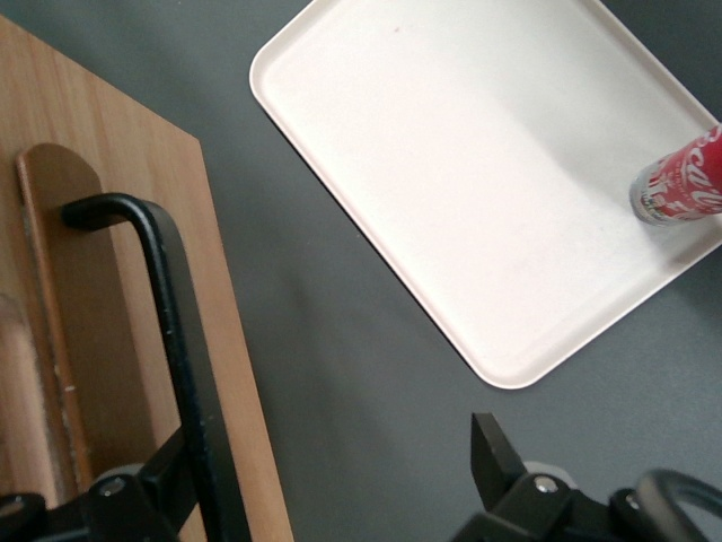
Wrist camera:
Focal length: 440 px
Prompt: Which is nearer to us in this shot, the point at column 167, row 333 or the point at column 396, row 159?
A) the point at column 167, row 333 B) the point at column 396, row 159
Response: A

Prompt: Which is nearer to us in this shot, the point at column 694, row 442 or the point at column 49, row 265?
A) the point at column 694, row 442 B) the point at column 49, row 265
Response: B

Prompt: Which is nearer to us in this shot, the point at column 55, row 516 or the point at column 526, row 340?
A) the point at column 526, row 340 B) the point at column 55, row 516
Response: B

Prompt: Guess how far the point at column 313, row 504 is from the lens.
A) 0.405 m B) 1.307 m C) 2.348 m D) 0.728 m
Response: A

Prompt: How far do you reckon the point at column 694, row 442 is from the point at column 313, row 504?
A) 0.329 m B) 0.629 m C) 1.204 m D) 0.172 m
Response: A

